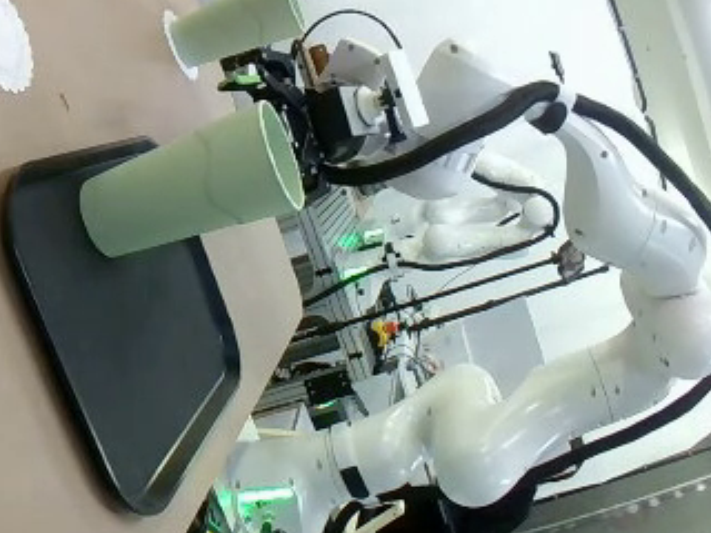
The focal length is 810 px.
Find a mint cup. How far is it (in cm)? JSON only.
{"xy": [232, 172], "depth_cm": 54.5}
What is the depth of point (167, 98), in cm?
93.4
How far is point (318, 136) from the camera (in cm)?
75.5
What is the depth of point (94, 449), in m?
0.510
